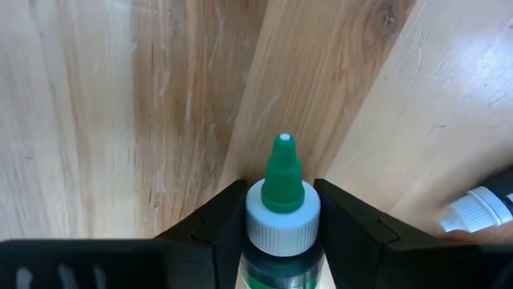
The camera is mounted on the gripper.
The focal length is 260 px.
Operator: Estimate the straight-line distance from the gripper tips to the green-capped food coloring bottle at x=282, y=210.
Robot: 2.3 centimeters
